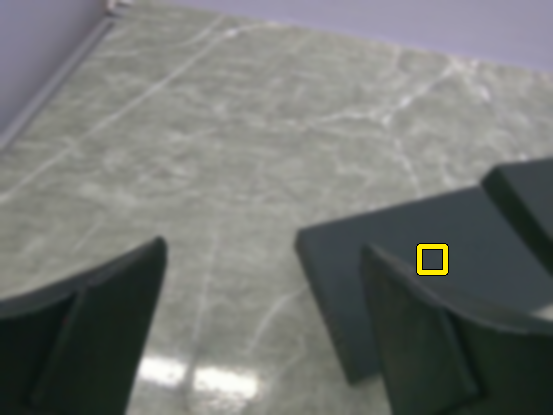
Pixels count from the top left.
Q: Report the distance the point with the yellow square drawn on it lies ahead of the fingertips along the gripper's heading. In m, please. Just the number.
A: 0.041
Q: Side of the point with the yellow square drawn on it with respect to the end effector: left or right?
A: right
